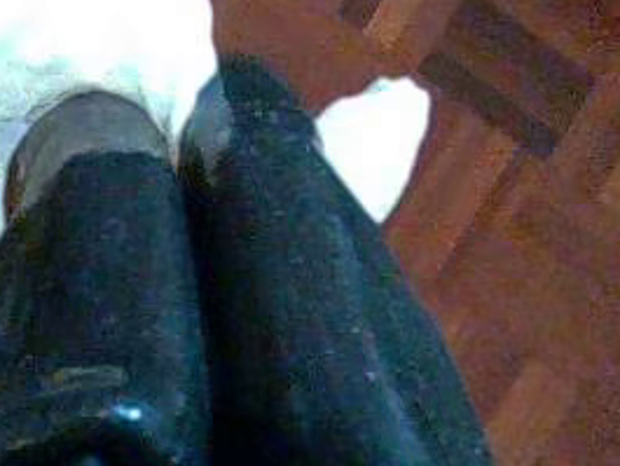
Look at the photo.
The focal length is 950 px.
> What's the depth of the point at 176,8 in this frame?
9.0 centimeters.
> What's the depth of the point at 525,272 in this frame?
74.2 centimeters.
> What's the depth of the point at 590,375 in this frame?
76.1 centimeters.
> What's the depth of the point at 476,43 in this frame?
71.4 centimeters.
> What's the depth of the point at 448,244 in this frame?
72.2 centimeters.
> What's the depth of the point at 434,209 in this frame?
71.8 centimeters.
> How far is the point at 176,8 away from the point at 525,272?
67.6 centimeters.
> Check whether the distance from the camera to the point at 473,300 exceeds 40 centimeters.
Yes.
